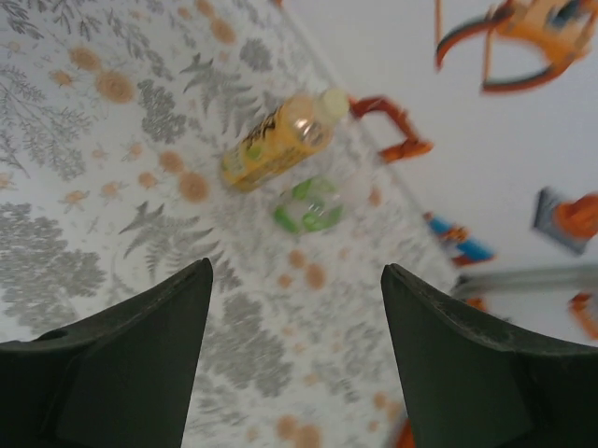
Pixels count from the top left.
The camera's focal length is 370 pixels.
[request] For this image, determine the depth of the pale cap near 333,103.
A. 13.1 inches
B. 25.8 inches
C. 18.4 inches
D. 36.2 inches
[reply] A
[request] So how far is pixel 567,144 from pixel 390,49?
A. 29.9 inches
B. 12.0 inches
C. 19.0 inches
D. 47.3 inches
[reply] B
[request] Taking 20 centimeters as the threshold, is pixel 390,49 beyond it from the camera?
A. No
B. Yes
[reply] B
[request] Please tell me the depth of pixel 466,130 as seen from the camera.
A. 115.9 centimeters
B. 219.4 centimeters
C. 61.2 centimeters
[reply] C
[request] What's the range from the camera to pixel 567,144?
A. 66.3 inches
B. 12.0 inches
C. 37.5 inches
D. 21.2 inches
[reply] D
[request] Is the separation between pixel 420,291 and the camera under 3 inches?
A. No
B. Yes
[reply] A
